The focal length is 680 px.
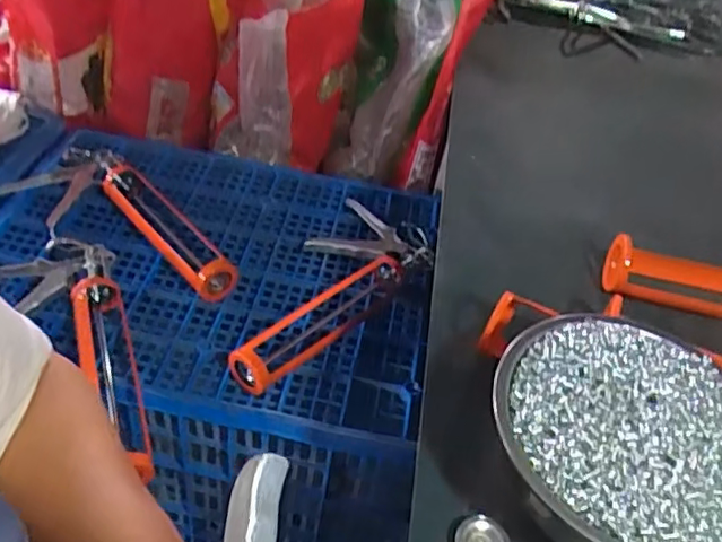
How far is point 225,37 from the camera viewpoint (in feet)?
3.515

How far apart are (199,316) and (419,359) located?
273 mm

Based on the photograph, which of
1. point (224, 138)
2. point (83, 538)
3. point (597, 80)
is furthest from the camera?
point (224, 138)

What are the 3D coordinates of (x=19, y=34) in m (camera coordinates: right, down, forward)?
(-0.512, -0.355, 1.016)

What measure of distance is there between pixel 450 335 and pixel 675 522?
0.734ft

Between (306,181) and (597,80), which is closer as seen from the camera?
(597,80)

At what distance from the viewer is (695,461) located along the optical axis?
412 mm

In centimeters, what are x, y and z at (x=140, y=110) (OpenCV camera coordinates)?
(-35.7, -26.0, 109.9)

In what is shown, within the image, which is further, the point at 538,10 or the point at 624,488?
the point at 538,10

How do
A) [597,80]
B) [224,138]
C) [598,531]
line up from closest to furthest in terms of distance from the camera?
[598,531]
[597,80]
[224,138]

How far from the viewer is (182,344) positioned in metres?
0.771

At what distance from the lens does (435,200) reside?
1.033 m

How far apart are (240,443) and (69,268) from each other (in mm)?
295

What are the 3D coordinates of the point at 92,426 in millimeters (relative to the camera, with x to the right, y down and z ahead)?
(-150, 86, 370)

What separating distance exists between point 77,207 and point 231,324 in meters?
0.303

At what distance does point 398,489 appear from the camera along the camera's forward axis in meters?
0.745

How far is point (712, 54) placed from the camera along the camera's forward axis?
106.7cm

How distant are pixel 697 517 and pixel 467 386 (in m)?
0.180

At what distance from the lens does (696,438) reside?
0.425 metres

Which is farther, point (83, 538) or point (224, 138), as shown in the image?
point (224, 138)

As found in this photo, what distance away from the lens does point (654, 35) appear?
107.6 cm

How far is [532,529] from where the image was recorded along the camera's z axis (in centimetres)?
45.8

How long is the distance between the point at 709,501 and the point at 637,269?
26.8 cm
